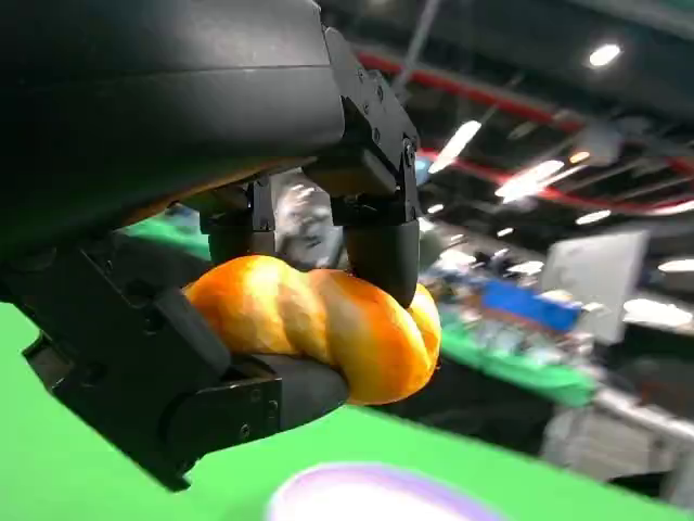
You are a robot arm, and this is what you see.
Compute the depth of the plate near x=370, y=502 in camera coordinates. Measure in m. 0.30 m
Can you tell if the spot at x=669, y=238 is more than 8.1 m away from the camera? No
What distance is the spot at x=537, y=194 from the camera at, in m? 5.23 m
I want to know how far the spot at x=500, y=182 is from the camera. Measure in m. 5.29 m
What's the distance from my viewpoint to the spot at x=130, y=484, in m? 0.26 m
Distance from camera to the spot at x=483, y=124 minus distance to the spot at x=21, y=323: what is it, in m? 4.13 m
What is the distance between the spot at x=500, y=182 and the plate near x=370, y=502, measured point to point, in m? 5.43 m
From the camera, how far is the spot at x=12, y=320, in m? 0.49 m
